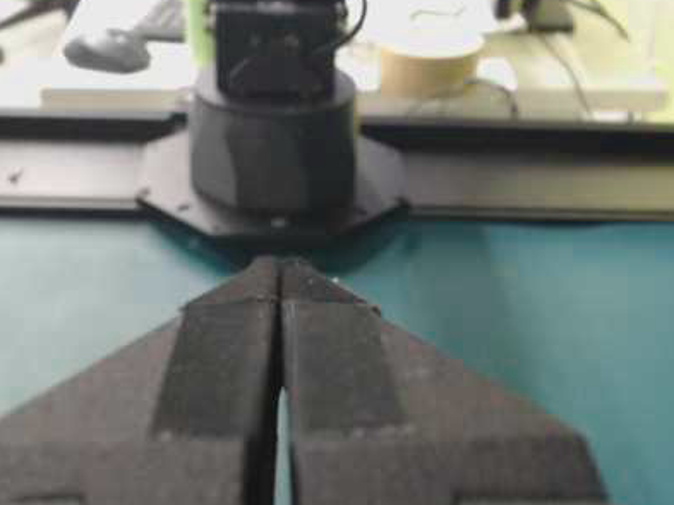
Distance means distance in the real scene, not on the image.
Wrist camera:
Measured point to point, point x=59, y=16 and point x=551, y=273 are 283.7 centimetres apart.
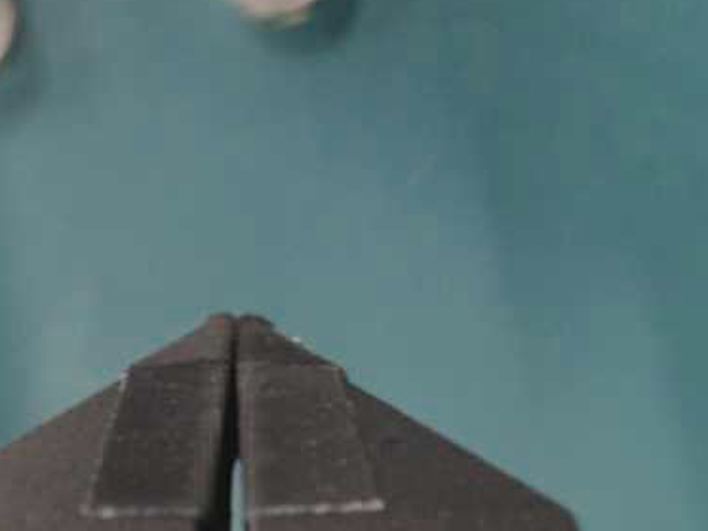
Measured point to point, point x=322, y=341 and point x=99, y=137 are 6.5 centimetres apart.
